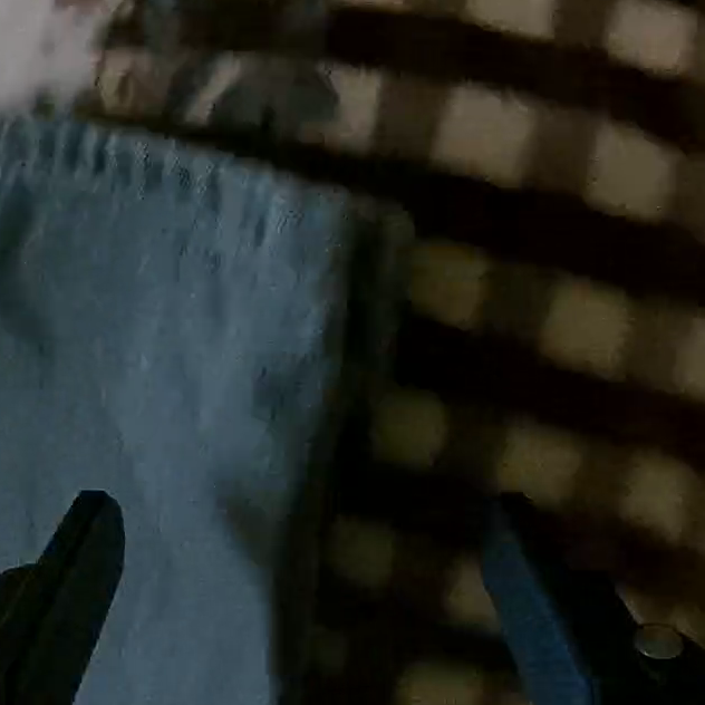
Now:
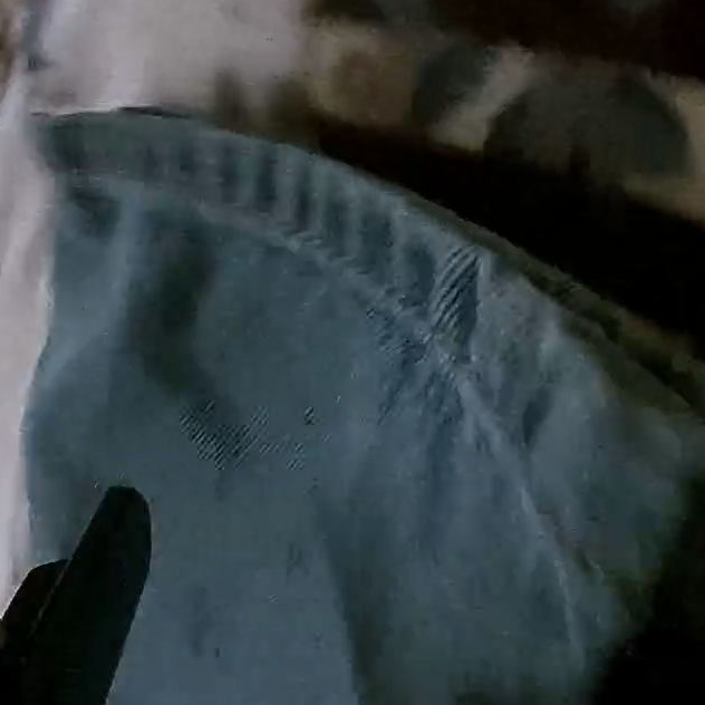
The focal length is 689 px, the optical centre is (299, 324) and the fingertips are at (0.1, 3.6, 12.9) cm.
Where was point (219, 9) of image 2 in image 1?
[36, 45]
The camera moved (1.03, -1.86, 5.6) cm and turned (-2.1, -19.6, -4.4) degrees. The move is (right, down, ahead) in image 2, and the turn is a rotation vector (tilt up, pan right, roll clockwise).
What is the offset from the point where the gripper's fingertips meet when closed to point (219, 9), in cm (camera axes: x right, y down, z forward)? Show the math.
In image 1: (36, 45)
Lens distortion: too large to triangulate
Estimated depth ~ 16.7 cm
Right of the camera ~ -2.1 cm
Down from the camera ~ -8.3 cm
Offset = (right, down, depth) - fingertips = (-2.1, -8.3, 16.7) - (0.1, 3.6, 12.9) = (-2.2, -11.9, 3.8) cm
Would the fingertips close on that exact spot? no
